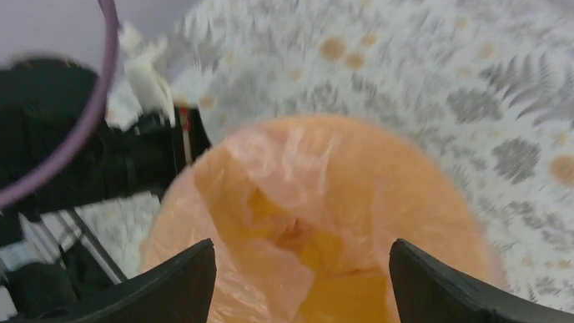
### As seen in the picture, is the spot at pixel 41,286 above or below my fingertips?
below

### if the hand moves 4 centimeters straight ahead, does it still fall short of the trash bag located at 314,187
yes

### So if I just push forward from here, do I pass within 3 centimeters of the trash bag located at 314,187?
no

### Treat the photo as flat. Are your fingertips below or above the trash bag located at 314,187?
below

